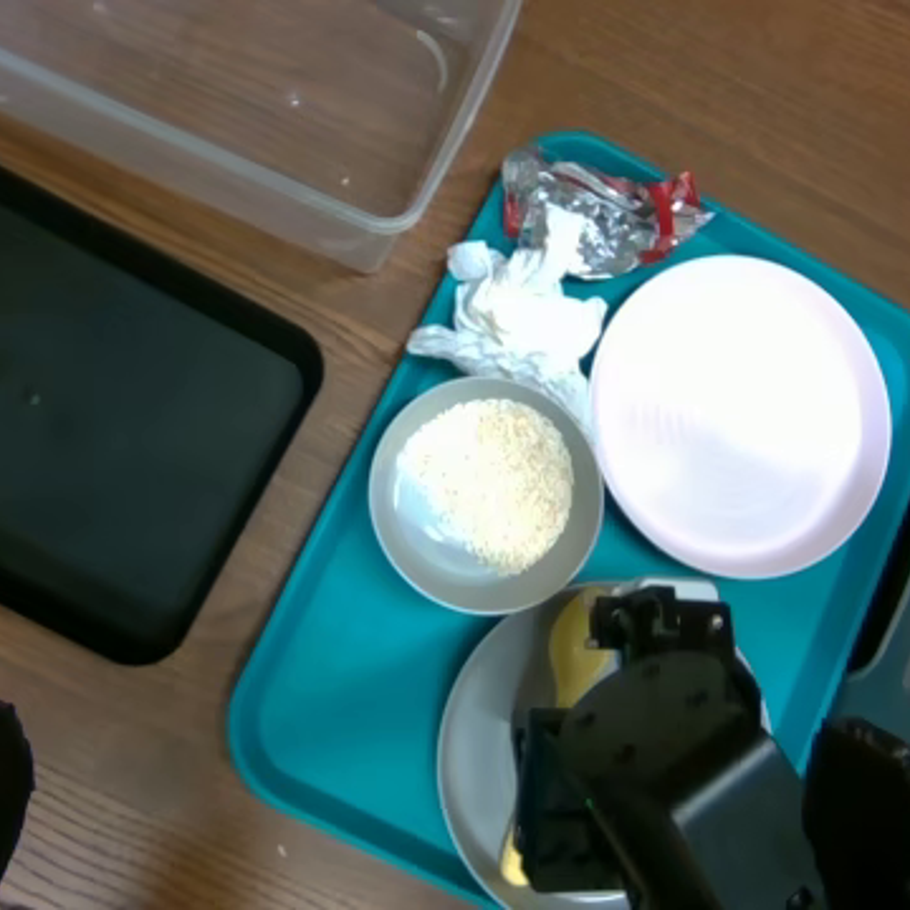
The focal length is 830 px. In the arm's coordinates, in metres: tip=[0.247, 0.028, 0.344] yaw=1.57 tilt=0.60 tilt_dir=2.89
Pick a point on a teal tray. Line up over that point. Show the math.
Teal tray: at (362, 648)
Where the gripper would land: (304, 601)
Error right in the image: about 0.031 m
Error up in the image: about -0.025 m
Image right, in the arm's axes = (cos(yaw), sin(yaw)) = (cos(1.57), sin(1.57)) = (0.001, 1.000)
Image up, in the arm's axes = (-sin(yaw), cos(yaw)) = (-1.000, 0.001)
Move = error right * image right + error up * image up = 0.031 * (0.001, 1.000) + (-0.025) * (-1.000, 0.001) = (0.025, 0.031) m
New position = tip + move = (0.247, 0.028) + (0.025, 0.031) = (0.272, 0.059) m
Distance to move = sqrt(0.025^2 + 0.031^2) = 0.040 m
Lined up before moving (within 0.02 m)? 0.040 >= 0.02, so no
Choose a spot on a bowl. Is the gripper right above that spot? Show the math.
Bowl: at (443, 570)
Where the gripper would land: (304, 601)
Error right in the image: about 0.072 m
Error up in the image: about 0.018 m
Image right, in the arm's axes = (cos(yaw), sin(yaw)) = (cos(1.57), sin(1.57)) = (0.001, 1.000)
Image up, in the arm's axes = (-sin(yaw), cos(yaw)) = (-1.000, 0.001)
Move = error right * image right + error up * image up = 0.072 * (0.001, 1.000) + 0.018 * (-1.000, 0.001) = (-0.018, 0.072) m
New position = tip + move = (0.247, 0.028) + (-0.018, 0.072) = (0.229, 0.100) m
Distance to move = sqrt((-0.018)^2 + 0.072^2) = 0.074 m
Lined up (within 0.02 m)? 0.074 >= 0.02, so no
